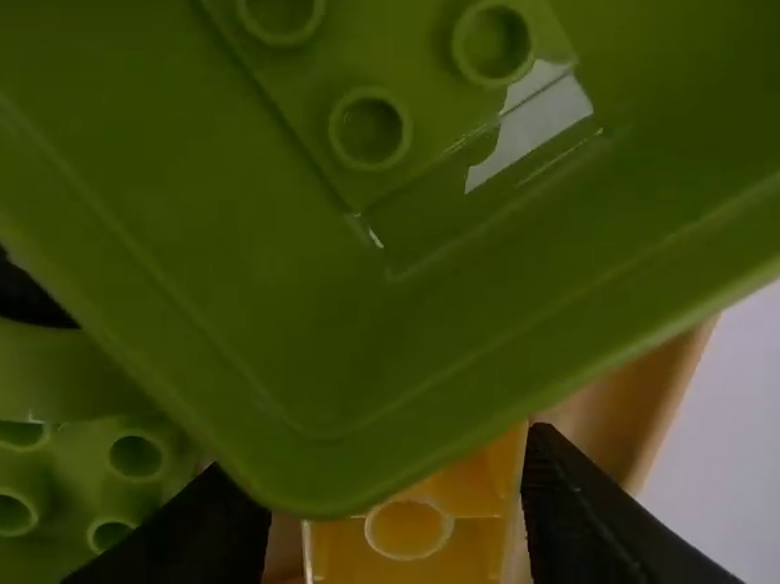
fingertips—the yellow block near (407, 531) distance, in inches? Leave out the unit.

0.6

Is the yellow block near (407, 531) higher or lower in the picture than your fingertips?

lower

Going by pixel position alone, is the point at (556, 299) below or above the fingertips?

above

